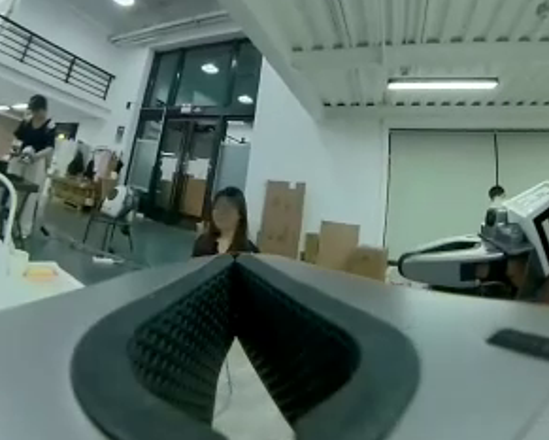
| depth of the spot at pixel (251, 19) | 193.6 cm |
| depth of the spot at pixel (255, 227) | 512.7 cm |
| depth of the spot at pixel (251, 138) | 515.2 cm |
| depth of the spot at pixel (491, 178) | 407.8 cm |
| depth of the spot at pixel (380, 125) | 447.4 cm |
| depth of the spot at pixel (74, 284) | 94.4 cm |
